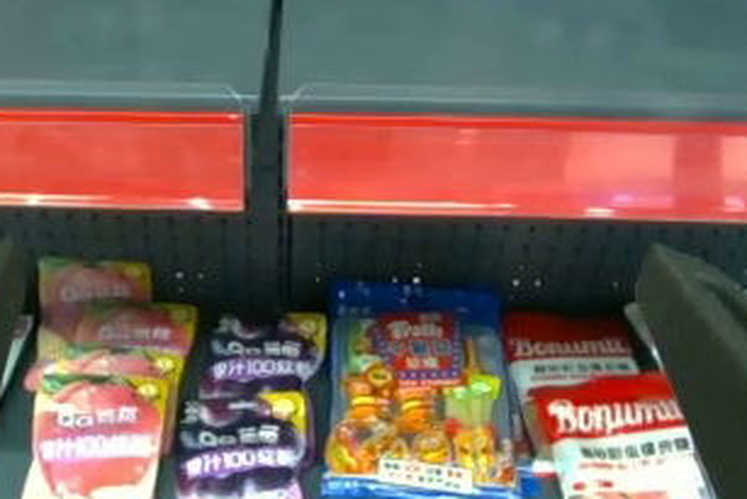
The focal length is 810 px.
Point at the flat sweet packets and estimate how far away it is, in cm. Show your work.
Pixel: (424, 402)
Edges: (332, 395), (509, 404)
Size in the image = √((509 − 332)² + (404 − 395)²) = 177 px
Actual size ≈ 14.9 cm
Distance = focal length × actual size ÷ size in the image = 810 × 14.9 ÷ 177 = 68.2 cm
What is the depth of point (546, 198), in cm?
32.9
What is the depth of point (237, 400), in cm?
69.5
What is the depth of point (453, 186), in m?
0.33
